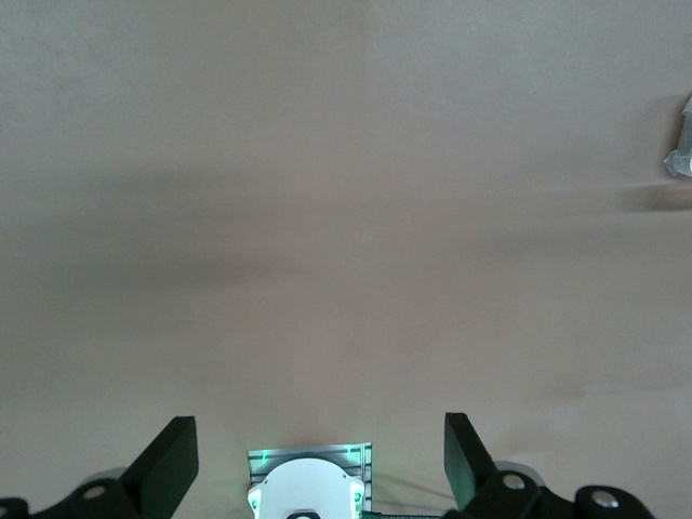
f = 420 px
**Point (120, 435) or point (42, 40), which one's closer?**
Point (42, 40)

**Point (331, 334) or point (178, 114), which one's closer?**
Point (178, 114)

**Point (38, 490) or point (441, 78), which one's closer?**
Point (441, 78)

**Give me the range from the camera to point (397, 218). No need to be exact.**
Approximately 518 millimeters

